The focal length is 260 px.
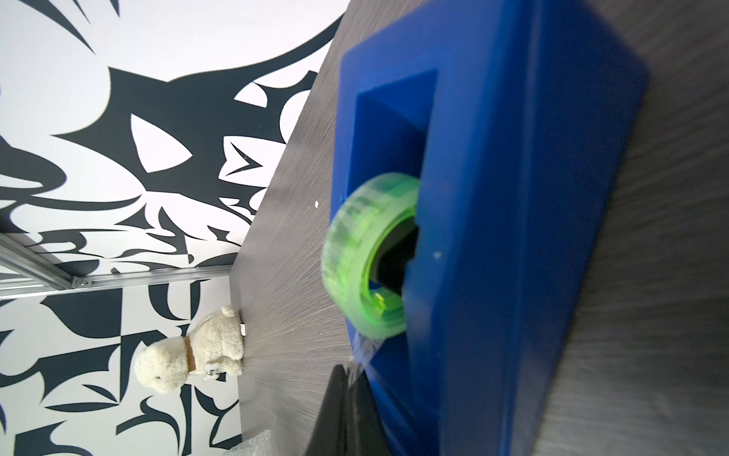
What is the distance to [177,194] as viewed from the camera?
1.496 feet

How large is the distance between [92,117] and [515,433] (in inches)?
17.68

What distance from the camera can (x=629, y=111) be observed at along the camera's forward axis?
6.9cm

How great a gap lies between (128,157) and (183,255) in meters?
0.442

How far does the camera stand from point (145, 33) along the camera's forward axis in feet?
0.761

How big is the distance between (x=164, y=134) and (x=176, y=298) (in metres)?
0.652

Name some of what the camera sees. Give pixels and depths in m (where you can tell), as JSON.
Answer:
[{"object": "green tape roll", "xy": [367, 253], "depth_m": 0.062}, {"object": "tape strip", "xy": [365, 352]}]

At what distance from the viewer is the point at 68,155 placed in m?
0.334

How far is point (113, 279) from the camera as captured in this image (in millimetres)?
743

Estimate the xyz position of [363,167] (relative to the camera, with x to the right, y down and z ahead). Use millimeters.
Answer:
(4, -20, 86)

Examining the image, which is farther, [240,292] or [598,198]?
[240,292]

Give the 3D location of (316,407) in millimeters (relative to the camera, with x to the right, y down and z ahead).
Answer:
(-41, 183, 283)

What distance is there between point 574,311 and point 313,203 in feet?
0.768

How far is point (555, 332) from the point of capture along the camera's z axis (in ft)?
0.264

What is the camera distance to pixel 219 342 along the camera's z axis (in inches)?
24.34

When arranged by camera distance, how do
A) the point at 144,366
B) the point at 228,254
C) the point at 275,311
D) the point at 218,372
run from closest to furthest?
the point at 275,311 → the point at 144,366 → the point at 218,372 → the point at 228,254

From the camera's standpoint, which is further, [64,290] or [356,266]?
[64,290]

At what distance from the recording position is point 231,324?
640mm
